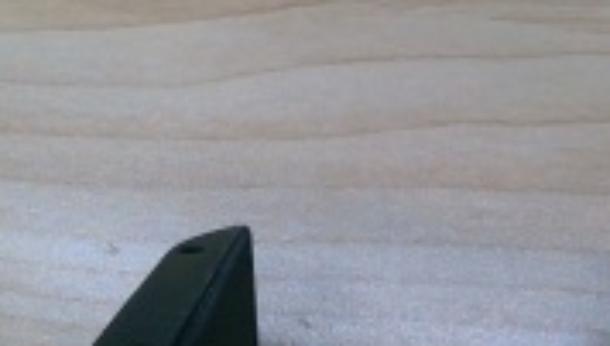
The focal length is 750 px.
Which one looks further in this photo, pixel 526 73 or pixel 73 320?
pixel 526 73

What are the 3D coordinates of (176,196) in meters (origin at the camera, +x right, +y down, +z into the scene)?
(-0.021, 0.004, 0.126)

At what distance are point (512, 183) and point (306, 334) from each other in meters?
0.043

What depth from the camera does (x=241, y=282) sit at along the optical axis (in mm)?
89

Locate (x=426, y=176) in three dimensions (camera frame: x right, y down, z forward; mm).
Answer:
(21, 1, 124)

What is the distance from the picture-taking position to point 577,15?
5.65 inches

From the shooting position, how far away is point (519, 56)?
13.8 centimetres

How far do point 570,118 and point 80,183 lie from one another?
3.34 inches

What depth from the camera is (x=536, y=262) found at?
0.113 m

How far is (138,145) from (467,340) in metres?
0.065

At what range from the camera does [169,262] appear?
86 mm

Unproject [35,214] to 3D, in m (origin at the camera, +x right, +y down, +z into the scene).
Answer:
(-0.043, 0.007, 0.127)

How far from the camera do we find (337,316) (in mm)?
111

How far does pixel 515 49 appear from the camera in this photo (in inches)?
5.49

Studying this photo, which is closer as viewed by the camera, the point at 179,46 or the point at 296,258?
the point at 296,258

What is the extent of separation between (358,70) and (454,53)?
0.72 inches

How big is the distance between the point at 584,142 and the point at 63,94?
0.304 ft

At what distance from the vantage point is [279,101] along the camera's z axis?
137mm

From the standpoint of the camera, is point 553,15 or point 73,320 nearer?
point 73,320

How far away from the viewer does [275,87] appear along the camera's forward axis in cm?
13.9

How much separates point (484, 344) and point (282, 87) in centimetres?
6.0
